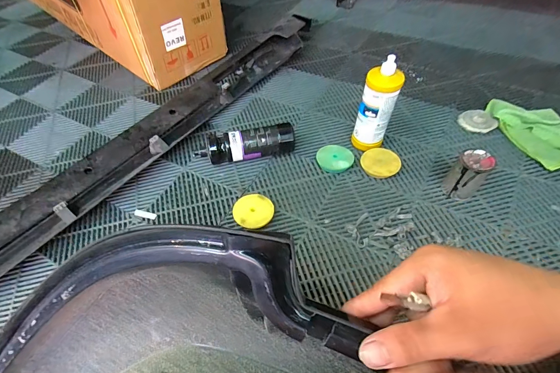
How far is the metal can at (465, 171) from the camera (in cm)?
73.5
